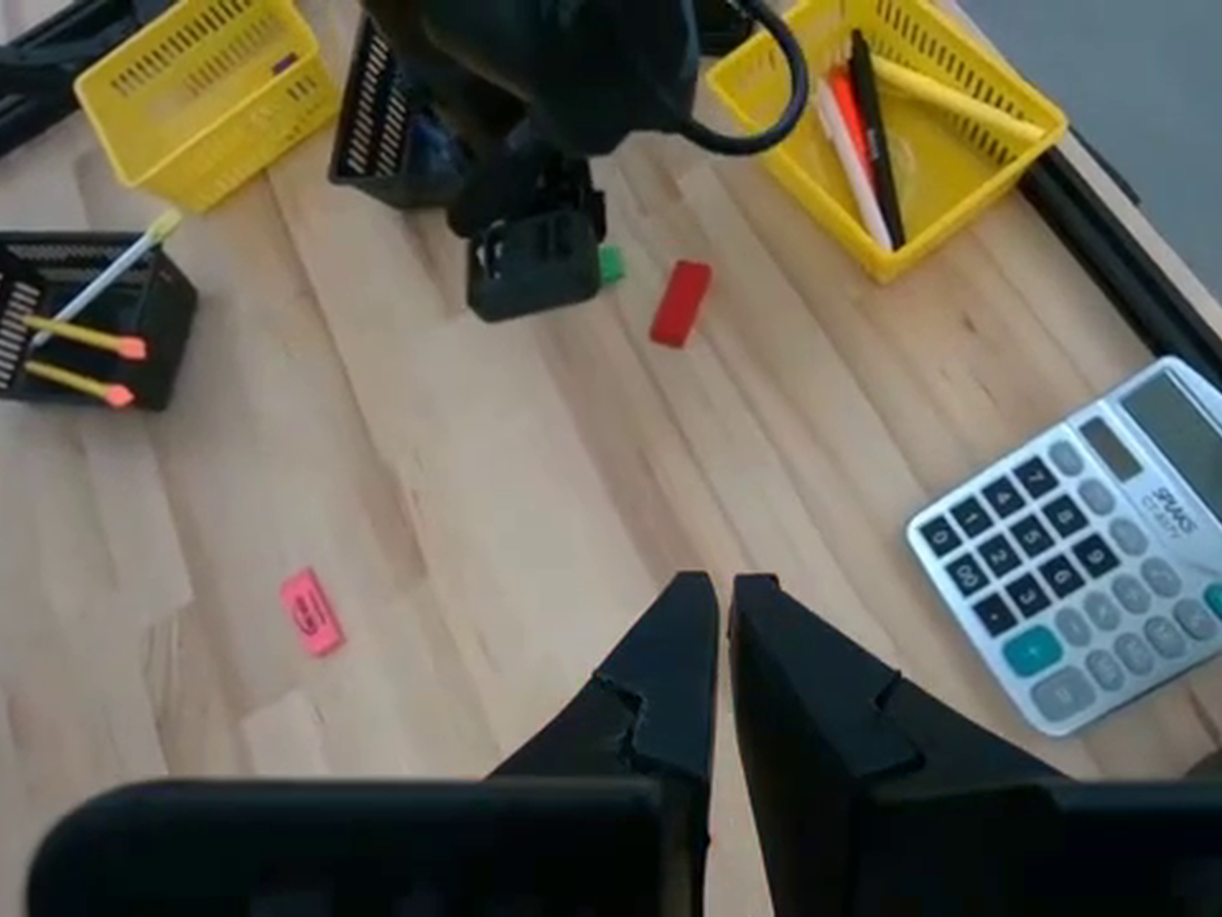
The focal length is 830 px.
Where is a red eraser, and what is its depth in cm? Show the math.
Position in the image: (693, 276)
Edge pixels: (665, 342), (698, 262)
Apparent span = √((698 − 665)² + (342 − 262)²) = 87 px
True span ≈ 5.1 cm
Depth = focal length × true span / apparent span = 830 × 5.1 / 87 = 48.7 cm
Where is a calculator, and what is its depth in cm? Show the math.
Position in the image: (1141, 538)
Edge pixels: (1055, 425), (1202, 660)
Apparent span = √((1202 − 1055)² + (660 − 425)²) = 277 px
True span ≈ 11.8 cm
Depth = focal length × true span / apparent span = 830 × 11.8 / 277 = 35.4 cm
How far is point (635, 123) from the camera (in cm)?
27.0
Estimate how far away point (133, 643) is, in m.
0.489
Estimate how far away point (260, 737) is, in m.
0.455
